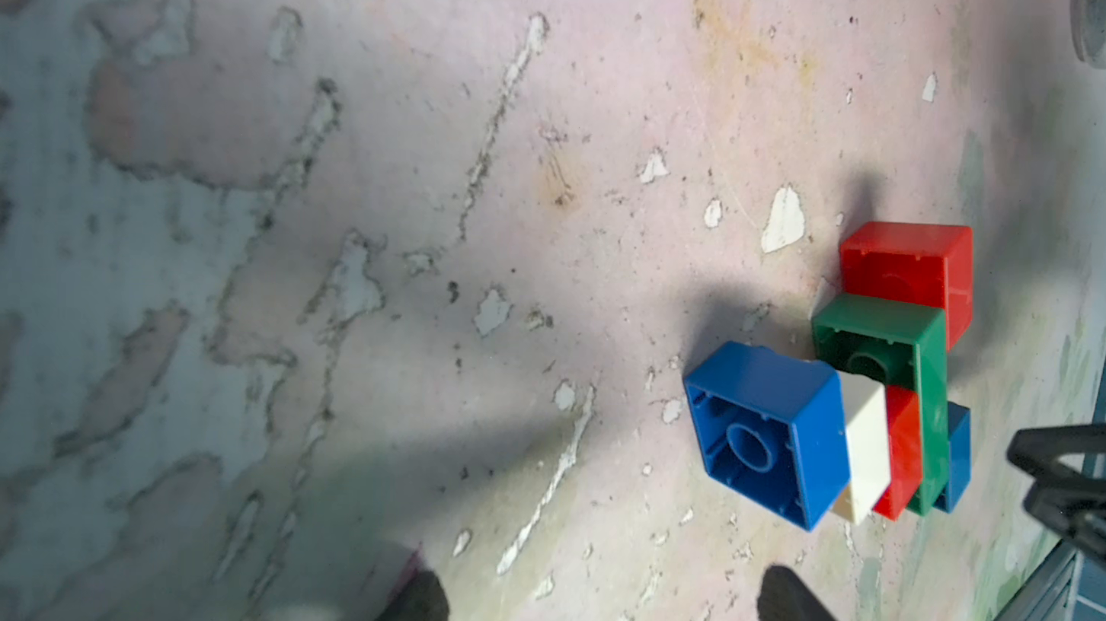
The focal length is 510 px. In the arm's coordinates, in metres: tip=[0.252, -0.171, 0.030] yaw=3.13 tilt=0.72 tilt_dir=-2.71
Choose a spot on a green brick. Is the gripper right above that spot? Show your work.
Green brick: pixel (883, 339)
Going straight down, the gripper lands at: (546, 524)
Gap right in the picture ≈ 0.094 m
Gap up in the picture ≈ 0.027 m
Picture right, in the arm's axes = (cos(yaw), sin(yaw)) = (cos(3.13), sin(3.13)) = (-1.000, 0.012)
Picture up, in the arm's axes = (-sin(yaw), cos(yaw)) = (-0.012, -1.000)
Move = gap right × picture right + gap up × picture up = 0.094 × (-1.000, 0.012) + 0.027 × (-0.012, -1.000) = (-0.094, -0.026) m
Target = tip + move = (0.252, -0.171) + (-0.094, -0.026) = (0.158, -0.197) m
Length of the move = √((-0.094)² + (-0.026)²) = 0.098 m
Lined up (within 0.02 m)? 0.098 ≥ 0.02, so no
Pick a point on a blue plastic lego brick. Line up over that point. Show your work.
Blue plastic lego brick: pixel (766, 406)
Going straight down, the gripper lands at: (546, 524)
Gap right in the picture ≈ 0.046 m
Gap up in the picture ≈ 0.020 m
Picture right, in the arm's axes = (cos(yaw), sin(yaw)) = (cos(3.13), sin(3.13)) = (-1.000, 0.012)
Picture up, in the arm's axes = (-sin(yaw), cos(yaw)) = (-0.012, -1.000)
Move = gap right × picture right + gap up × picture up = 0.046 × (-1.000, 0.012) + 0.020 × (-0.012, -1.000) = (-0.046, -0.019) m
Target = tip + move = (0.252, -0.171) + (-0.046, -0.019) = (0.206, -0.190) m
Length of the move = √((-0.046)² + (-0.019)²) = 0.050 m
Lined up already (within 0.02 m)? 0.050 ≥ 0.02, so no
